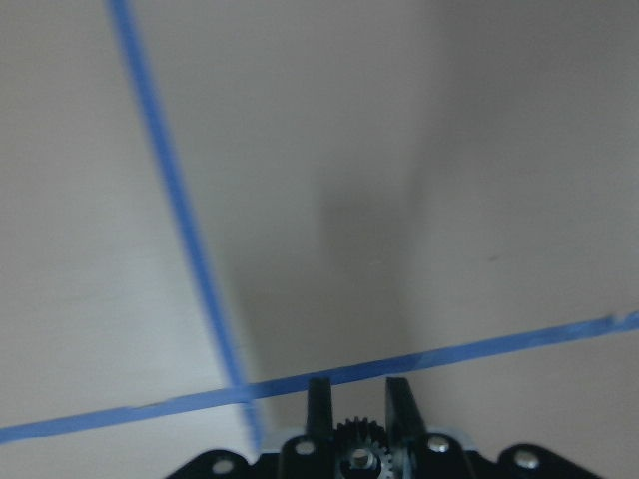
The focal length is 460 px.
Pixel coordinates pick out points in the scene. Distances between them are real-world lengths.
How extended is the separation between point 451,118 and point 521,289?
10.0cm

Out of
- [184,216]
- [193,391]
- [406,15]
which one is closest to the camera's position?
[406,15]

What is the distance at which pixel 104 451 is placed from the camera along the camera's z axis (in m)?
0.271

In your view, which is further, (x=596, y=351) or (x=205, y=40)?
(x=596, y=351)

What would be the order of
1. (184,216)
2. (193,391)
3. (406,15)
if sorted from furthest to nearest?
(193,391), (184,216), (406,15)

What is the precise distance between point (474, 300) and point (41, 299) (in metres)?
0.236

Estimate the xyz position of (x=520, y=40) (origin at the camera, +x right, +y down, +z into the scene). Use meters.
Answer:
(0.095, -0.096, 0.223)

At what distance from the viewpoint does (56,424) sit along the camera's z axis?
0.267 meters

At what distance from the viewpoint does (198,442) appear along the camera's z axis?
0.270 m

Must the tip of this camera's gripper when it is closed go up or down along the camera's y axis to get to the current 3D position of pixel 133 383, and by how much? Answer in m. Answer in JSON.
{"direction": "down", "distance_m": 0.024}

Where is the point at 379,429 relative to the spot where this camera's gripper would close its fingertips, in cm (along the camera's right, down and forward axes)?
(0.8, 0.8, 0.1)

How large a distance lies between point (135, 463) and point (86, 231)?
5.56 inches

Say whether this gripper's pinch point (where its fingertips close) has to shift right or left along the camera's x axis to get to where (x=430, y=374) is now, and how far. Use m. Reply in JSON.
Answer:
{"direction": "right", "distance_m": 0.049}

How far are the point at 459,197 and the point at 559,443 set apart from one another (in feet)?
0.530

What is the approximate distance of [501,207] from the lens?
241 mm

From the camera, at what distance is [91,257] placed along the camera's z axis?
0.805ft

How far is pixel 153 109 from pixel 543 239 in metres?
0.212

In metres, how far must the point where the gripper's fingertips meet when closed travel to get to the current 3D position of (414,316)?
0.102

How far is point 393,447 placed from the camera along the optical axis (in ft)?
0.448

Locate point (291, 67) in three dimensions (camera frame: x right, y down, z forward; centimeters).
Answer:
(-1.6, -8.4, 22.5)

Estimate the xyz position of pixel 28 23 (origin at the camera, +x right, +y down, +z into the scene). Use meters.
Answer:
(-0.142, -0.103, 0.220)

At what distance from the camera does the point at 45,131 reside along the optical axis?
0.758ft

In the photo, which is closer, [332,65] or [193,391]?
[332,65]

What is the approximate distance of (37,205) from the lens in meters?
0.239

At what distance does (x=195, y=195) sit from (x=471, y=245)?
0.147m

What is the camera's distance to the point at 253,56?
0.735 ft
